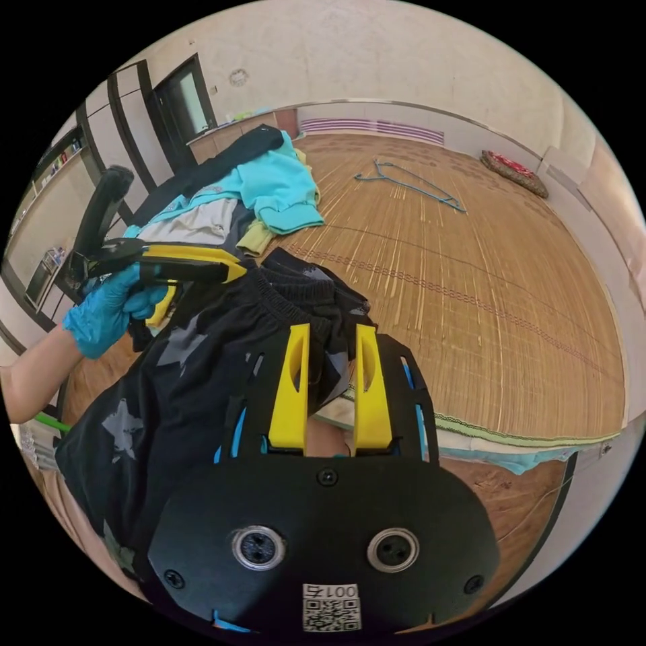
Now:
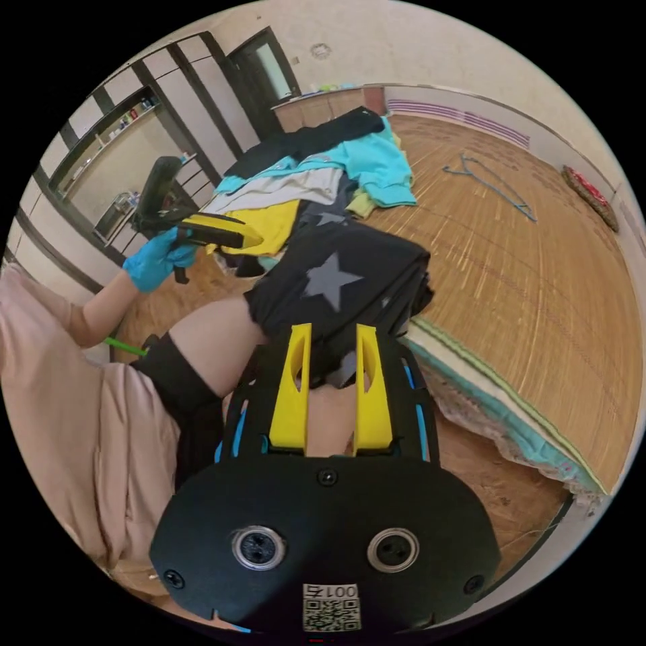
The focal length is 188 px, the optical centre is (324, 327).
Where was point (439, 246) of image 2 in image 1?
[358, 270]
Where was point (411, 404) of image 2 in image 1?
on the gripper
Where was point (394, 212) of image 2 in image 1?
[297, 238]
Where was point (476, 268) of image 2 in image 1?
[409, 286]
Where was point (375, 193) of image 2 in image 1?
[272, 219]
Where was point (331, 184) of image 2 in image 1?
[222, 219]
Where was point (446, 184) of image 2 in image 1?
[358, 193]
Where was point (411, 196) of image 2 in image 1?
[317, 215]
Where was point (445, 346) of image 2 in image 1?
hidden
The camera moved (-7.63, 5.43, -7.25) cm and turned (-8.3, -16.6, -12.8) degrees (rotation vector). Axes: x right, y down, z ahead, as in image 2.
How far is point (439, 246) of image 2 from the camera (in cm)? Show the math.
In image 1: (358, 270)
Lens distortion: too large to triangulate
Depth ≈ 30.0 cm
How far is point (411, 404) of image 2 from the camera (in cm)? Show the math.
In image 1: it moves with the camera, so can't triangulate
Depth ≈ 6.9 cm
